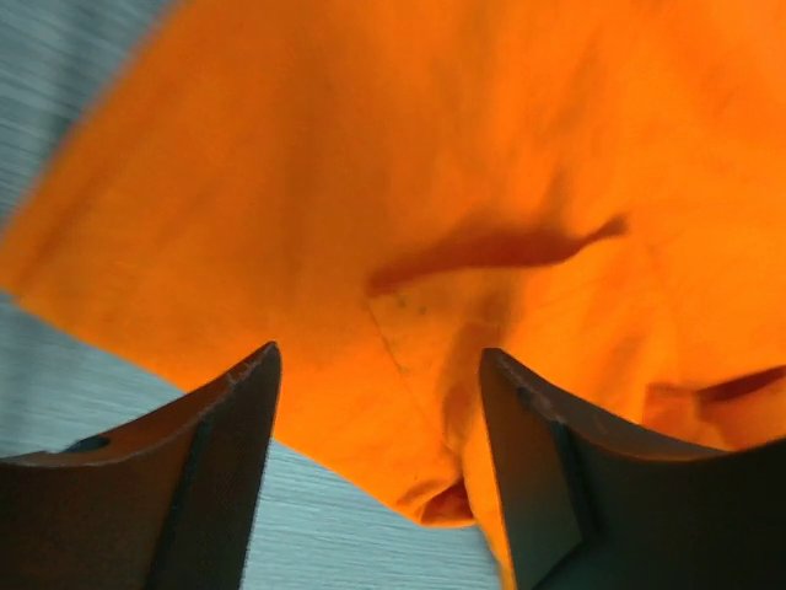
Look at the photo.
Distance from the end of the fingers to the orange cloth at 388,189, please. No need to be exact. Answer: 5 centimetres.
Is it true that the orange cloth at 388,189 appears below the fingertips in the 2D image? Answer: No.
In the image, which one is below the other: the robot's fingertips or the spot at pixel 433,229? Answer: The robot's fingertips.
